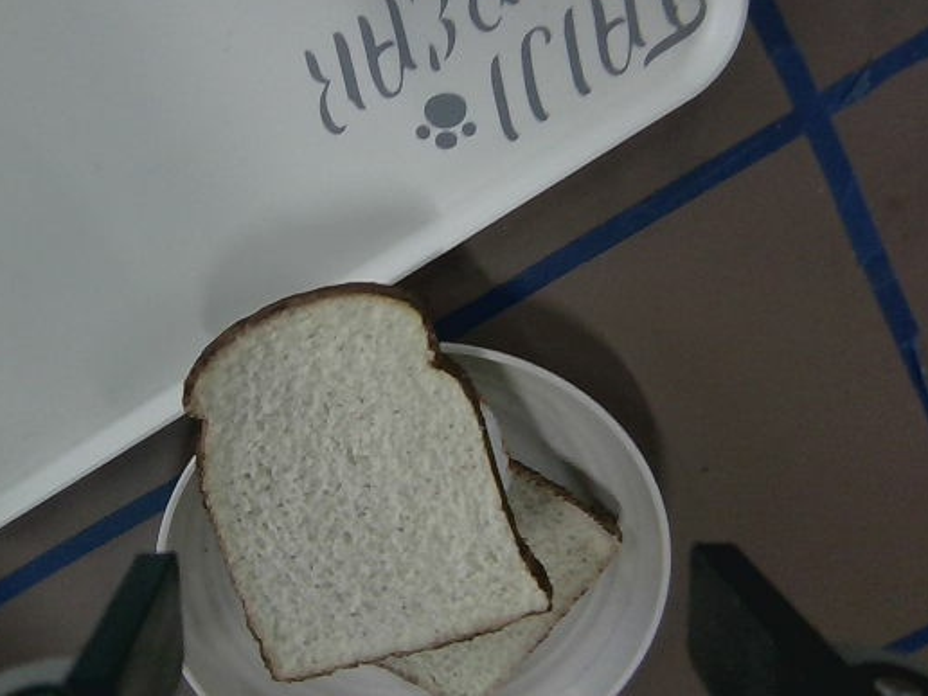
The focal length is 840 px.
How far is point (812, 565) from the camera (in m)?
0.357
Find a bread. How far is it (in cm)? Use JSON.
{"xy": [356, 506], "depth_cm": 29.1}
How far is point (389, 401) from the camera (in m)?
0.282
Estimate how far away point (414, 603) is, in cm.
29.6
